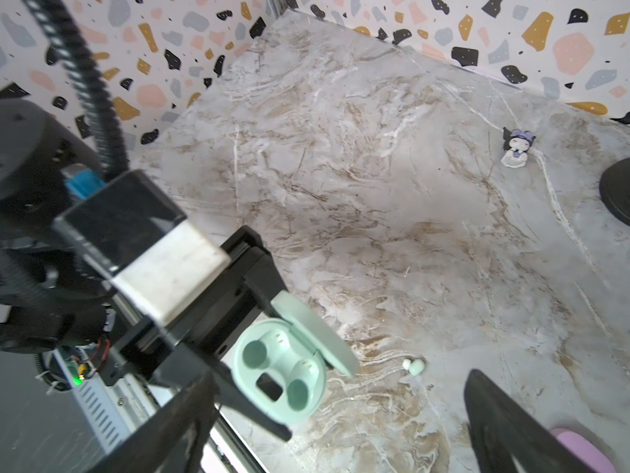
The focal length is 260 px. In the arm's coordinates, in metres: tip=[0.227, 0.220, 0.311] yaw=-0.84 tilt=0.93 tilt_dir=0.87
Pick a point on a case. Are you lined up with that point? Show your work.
Case: at (279, 368)
Going straight down, the gripper lands at: (354, 380)
Error right in the image: about -0.044 m
Error up in the image: about 0.006 m
Image right, in the arm's axes = (cos(yaw), sin(yaw)) = (cos(-0.84), sin(-0.84)) = (0.667, -0.745)
Image up, in the arm's axes = (-sin(yaw), cos(yaw)) = (0.745, 0.667)
Move = error right * image right + error up * image up = -0.044 * (0.667, -0.745) + 0.006 * (0.745, 0.667) = (-0.025, 0.037) m
Goal = tip + move = (0.227, 0.220) + (-0.025, 0.037) = (0.202, 0.257) m
Distance to move = sqrt((-0.025)^2 + 0.037^2) = 0.045 m
Lined up (within 0.02 m)? 0.045 >= 0.02, so no
